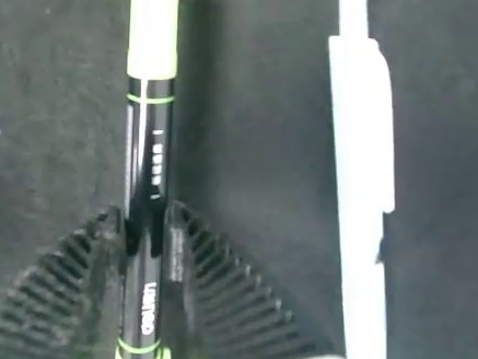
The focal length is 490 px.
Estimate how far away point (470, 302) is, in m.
0.145
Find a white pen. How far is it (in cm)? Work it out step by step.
Position in the image: (360, 83)
Edges: (339, 194), (394, 191)
Span in the image = √((394 - 339)² + (194 - 191)²) = 55 px
True span ≈ 1.5 cm
Depth = focal length × true span / span in the image = 490 × 1.5 / 55 = 13.4 cm
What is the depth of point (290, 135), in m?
0.130
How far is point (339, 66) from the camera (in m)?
0.124
